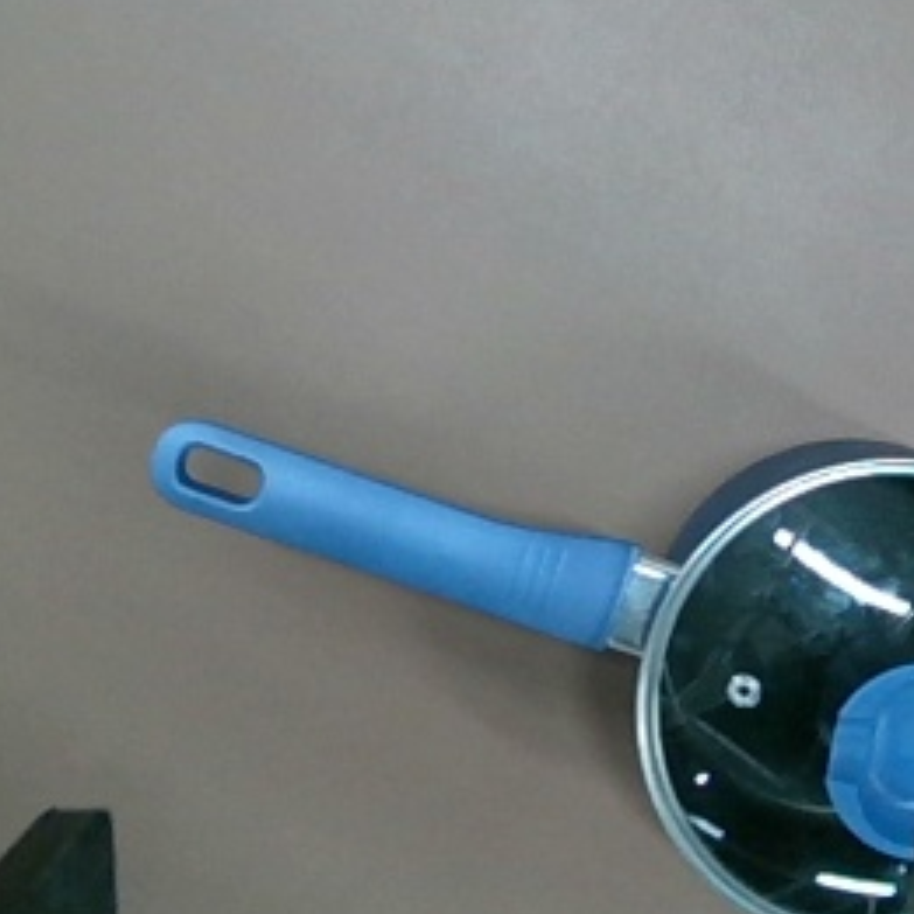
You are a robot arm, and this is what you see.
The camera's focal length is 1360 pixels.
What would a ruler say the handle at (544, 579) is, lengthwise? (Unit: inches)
6.2in or so.
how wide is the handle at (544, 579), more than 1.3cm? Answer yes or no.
Yes.
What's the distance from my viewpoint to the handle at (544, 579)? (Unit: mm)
Roughly 447mm from the viewpoint.
